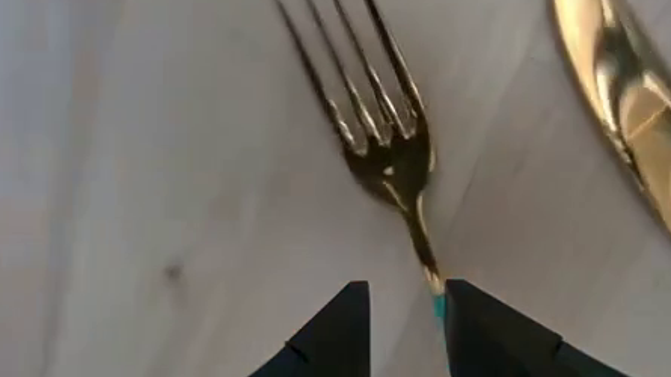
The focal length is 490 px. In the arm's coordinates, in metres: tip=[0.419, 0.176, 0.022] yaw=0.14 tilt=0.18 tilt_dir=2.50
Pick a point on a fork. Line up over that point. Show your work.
Fork: at (370, 121)
Spot straight below the gripper: (411, 277)
Error right in the image: about -0.012 m
Error up in the image: about 0.040 m
Image right, in the arm's axes = (cos(yaw), sin(yaw)) = (cos(0.14), sin(0.14)) = (0.990, 0.140)
Image up, in the arm's axes = (-sin(yaw), cos(yaw)) = (-0.140, 0.990)
Move = error right * image right + error up * image up = -0.012 * (0.990, 0.140) + 0.040 * (-0.140, 0.990) = (-0.017, 0.038) m
Target = tip + move = (0.419, 0.176) + (-0.017, 0.038) = (0.402, 0.214) m
Length of the move = sqrt((-0.017)^2 + 0.038^2) = 0.042 m
Lined up before moving (within 0.02 m)? 0.042 >= 0.02, so no
